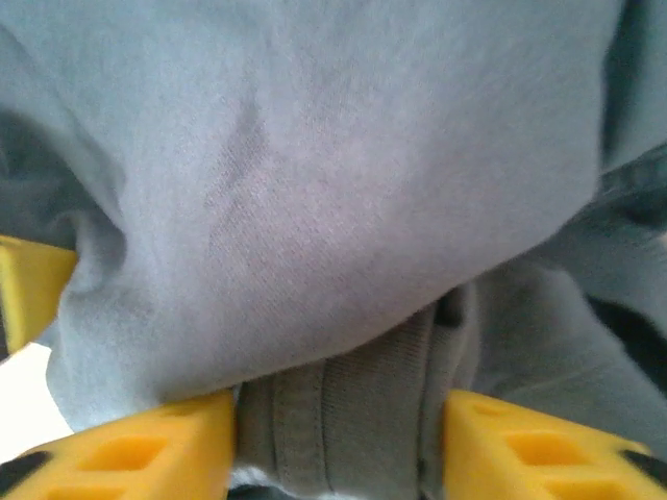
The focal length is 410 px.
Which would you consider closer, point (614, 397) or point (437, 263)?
point (437, 263)

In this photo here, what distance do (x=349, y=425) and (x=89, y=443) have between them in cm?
4.7

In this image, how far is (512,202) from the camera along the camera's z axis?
0.067 metres

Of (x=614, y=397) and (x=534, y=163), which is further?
(x=614, y=397)

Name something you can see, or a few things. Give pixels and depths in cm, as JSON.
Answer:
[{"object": "t-shirt", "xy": [334, 136], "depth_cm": 6.7}]

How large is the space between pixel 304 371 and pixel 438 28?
0.067 meters

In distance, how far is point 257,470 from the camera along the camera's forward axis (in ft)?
0.287

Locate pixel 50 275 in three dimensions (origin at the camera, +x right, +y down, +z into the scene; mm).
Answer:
(-90, 7, 129)

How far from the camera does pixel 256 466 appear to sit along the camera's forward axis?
0.087m

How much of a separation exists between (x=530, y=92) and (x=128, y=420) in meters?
0.089

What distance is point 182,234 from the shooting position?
0.077 meters

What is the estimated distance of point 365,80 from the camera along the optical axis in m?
0.065

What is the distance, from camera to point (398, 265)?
68mm

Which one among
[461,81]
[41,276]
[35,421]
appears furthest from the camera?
[35,421]

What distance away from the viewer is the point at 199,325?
0.251 feet

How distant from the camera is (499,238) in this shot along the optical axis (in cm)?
6.9

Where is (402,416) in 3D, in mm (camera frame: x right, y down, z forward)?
(14, 33, 83)
